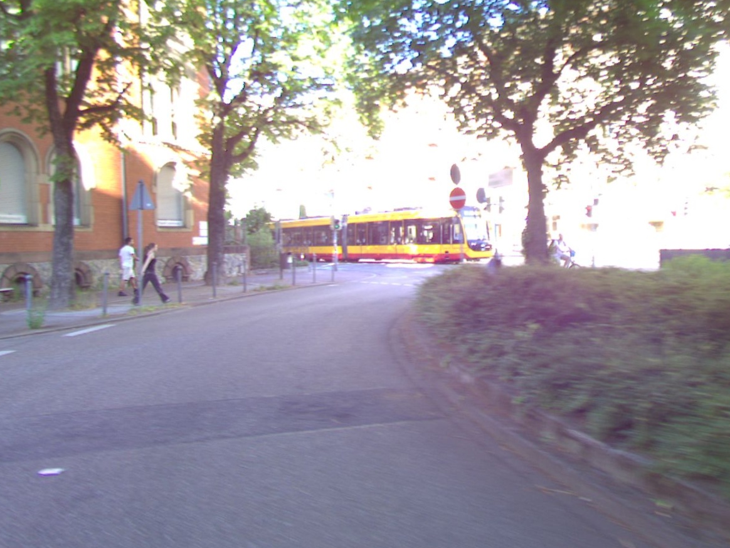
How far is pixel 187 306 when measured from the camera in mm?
17539

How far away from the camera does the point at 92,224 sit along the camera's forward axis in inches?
861

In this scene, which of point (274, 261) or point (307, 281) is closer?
point (307, 281)

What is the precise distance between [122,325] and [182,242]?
12.1 meters

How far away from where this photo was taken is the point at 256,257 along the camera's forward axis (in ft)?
99.5

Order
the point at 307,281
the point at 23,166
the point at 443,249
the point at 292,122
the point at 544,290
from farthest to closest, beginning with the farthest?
the point at 443,249, the point at 307,281, the point at 292,122, the point at 23,166, the point at 544,290

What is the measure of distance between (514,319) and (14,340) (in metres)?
9.80

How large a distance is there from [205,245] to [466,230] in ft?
54.8

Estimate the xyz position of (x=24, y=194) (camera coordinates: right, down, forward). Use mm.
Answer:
(-9856, -2313, 19750)

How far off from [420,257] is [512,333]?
3208 centimetres

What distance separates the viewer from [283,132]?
2754 cm

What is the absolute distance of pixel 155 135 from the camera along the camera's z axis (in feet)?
80.2

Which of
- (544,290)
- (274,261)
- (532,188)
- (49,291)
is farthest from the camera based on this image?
(532,188)

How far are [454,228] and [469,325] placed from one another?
102 feet

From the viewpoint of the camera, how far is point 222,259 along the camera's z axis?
2265 cm

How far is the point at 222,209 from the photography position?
882 inches

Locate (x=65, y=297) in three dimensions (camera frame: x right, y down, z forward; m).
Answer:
(-7.15, 0.52, 16.32)

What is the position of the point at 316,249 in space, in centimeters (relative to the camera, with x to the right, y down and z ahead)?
(-356, -187, 4918)

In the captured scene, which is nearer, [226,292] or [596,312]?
[596,312]

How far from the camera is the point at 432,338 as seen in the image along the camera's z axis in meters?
8.42

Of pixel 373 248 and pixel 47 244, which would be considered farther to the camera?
pixel 373 248

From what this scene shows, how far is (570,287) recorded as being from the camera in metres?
7.26

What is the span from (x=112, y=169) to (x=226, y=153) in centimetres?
382
